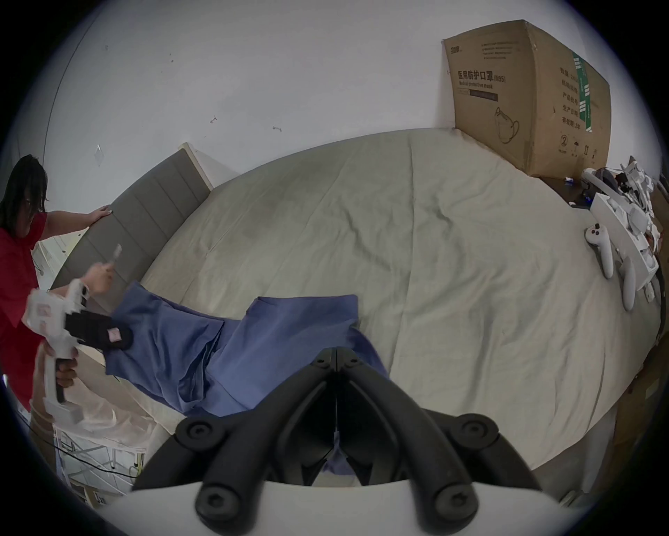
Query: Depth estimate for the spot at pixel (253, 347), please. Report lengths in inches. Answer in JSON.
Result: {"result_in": 9.4}
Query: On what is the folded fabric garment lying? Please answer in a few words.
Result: On the bed
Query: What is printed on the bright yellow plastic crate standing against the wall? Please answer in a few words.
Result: It is a brown cardboard box.
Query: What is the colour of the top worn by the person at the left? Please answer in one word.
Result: Red
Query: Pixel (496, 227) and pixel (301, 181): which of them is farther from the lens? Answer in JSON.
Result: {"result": "pixel (301, 181)"}
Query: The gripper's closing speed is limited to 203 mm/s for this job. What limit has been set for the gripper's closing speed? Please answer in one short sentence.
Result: The gripper's closing speed is limited to 203 mm/s.
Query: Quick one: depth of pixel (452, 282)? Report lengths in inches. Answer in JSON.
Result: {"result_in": 9.4}
